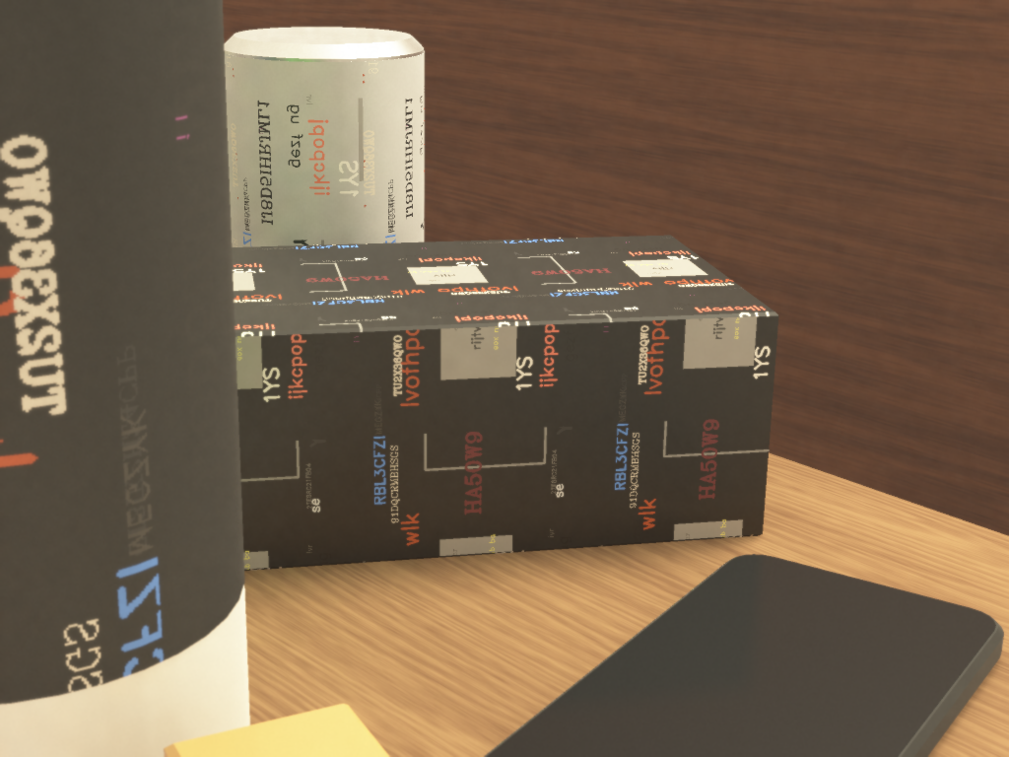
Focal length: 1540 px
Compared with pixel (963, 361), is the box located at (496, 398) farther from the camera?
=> No
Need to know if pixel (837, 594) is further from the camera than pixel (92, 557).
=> Yes
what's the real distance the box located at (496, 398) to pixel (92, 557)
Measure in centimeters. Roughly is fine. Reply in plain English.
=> In the real scene, the box located at (496, 398) and pixel (92, 557) are separated by 16 centimeters, point to point.
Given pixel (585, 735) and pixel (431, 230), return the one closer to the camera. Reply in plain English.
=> Of the two, pixel (585, 735) and pixel (431, 230), the one nearest the camera is pixel (585, 735).
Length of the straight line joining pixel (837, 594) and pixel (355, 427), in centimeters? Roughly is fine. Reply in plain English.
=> From pixel (837, 594) to pixel (355, 427) it is 13 centimeters.
